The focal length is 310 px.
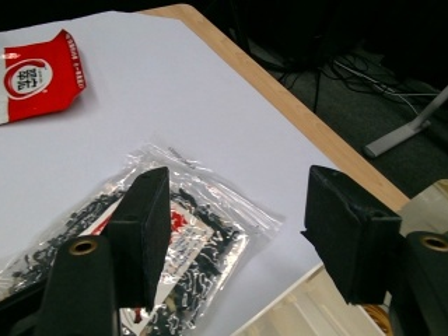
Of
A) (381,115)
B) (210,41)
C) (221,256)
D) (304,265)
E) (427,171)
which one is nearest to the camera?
(221,256)

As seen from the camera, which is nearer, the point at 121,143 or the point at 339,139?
the point at 121,143

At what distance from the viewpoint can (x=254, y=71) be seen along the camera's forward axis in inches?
22.16

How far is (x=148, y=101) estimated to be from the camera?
441 mm

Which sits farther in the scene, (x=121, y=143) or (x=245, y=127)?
(x=245, y=127)

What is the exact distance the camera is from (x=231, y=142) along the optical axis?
42.6 centimetres

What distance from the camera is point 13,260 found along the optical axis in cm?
28.0

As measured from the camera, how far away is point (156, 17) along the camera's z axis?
57.6cm

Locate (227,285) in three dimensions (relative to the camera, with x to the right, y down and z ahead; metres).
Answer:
(0.003, 0.118, 0.306)

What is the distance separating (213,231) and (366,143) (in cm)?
139.5

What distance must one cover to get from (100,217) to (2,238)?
98 millimetres

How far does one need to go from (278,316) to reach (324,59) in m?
1.741

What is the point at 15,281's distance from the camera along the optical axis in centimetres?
25.6

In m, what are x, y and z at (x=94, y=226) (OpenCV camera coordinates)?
(-0.126, 0.057, 0.291)

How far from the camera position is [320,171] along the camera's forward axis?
94mm

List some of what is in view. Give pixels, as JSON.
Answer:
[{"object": "bag", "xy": [175, 237]}]

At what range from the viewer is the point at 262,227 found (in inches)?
13.82

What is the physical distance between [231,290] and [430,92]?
2009 millimetres
